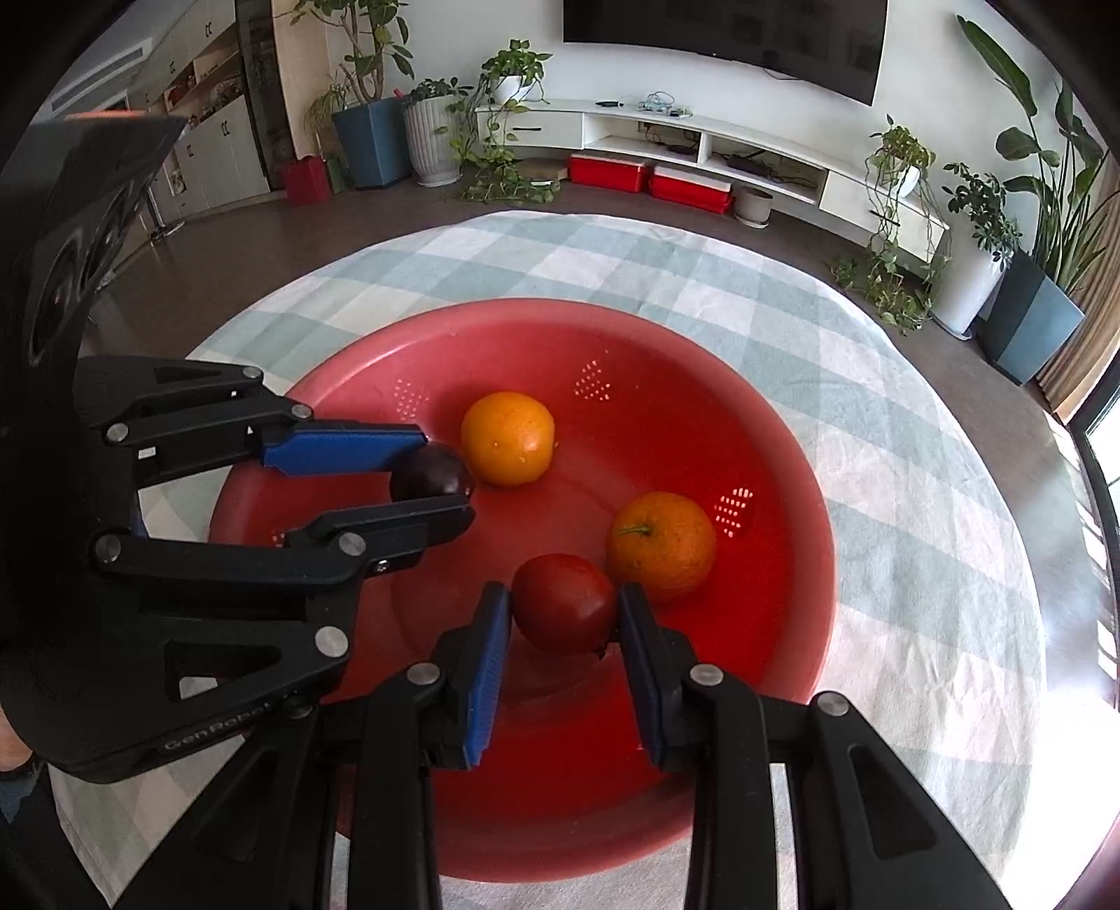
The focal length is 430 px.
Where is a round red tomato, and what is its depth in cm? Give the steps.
Position in the image: (565, 607)
Endpoints: (564, 554), (564, 654)
Apparent size = 654 - 554 = 100 px
Real size ≈ 2.8 cm
Depth = focal length * real size / apparent size = 430 * 2.8 / 100 = 12.0 cm
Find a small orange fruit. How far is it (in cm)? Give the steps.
Position in the image: (507, 434)
Endpoints: (507, 391), (507, 486)
Apparent size = 486 - 391 = 95 px
Real size ≈ 3.7 cm
Depth = focal length * real size / apparent size = 430 * 3.7 / 95 = 16.7 cm
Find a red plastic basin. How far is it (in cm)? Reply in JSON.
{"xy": [565, 794], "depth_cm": 8.6}
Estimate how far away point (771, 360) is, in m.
0.237
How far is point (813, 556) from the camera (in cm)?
10.6
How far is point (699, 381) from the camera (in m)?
0.150
